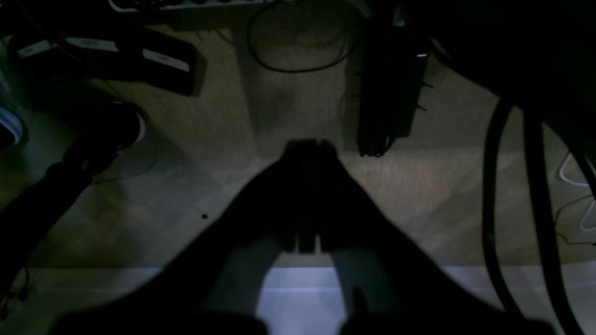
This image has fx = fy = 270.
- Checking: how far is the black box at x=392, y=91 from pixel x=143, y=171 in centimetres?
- 77.7 centimetres
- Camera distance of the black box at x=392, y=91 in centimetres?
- It's about 59.0 centimetres away.
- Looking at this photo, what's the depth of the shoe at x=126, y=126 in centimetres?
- It's roughly 68.3 centimetres from the lens.
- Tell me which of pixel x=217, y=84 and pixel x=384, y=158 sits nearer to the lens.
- It's pixel x=217, y=84.
